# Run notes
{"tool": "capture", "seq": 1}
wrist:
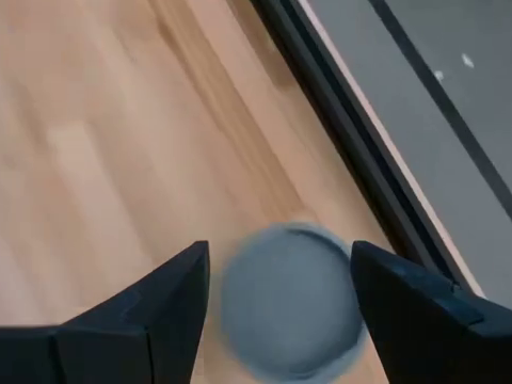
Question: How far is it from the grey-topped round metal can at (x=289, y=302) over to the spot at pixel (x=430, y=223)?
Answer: 4.6 inches

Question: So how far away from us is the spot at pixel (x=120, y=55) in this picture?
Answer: 8.4 inches

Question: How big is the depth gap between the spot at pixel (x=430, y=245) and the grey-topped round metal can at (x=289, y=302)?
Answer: 2.5 inches

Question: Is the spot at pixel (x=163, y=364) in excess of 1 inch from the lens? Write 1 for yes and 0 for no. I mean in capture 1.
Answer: 1

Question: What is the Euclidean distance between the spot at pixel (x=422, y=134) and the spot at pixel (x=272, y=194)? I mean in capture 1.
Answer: 51.3 inches

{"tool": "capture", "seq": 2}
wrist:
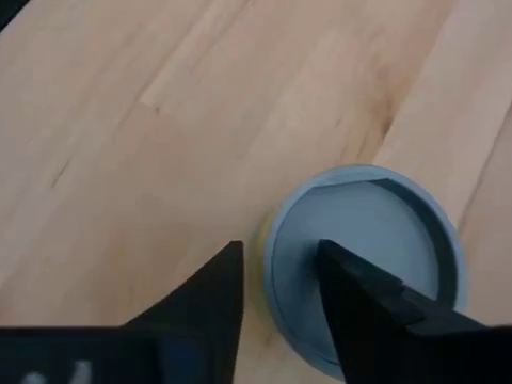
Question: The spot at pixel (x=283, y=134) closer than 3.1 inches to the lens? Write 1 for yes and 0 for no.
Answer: 0

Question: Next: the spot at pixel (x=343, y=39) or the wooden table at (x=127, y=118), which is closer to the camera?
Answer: the wooden table at (x=127, y=118)

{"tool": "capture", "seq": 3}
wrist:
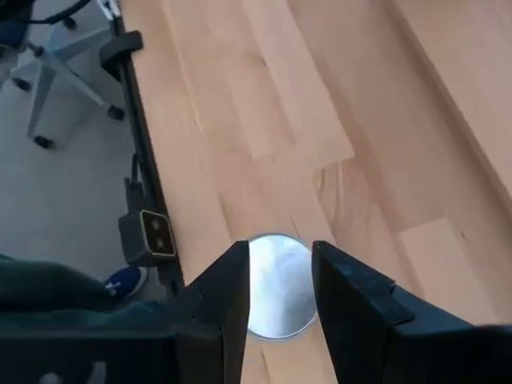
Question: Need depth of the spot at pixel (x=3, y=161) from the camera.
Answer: 58.6 inches

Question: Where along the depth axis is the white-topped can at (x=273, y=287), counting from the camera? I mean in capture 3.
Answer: 8.1 inches

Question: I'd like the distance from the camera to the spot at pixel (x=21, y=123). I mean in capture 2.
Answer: 4.6 inches

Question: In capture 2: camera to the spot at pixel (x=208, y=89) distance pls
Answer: 5.1 inches

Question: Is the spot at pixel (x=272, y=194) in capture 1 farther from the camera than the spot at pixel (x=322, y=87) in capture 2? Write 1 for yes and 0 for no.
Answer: 1

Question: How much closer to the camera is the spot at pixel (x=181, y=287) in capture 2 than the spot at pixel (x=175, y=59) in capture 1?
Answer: 5.9 inches

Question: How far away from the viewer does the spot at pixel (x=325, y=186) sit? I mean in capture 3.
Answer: 12.5 inches

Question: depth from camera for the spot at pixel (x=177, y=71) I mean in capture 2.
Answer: 5.1 inches

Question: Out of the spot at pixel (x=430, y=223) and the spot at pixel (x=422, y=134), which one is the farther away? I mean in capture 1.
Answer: the spot at pixel (x=422, y=134)

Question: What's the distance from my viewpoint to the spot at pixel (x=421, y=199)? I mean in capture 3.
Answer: 11.5 inches

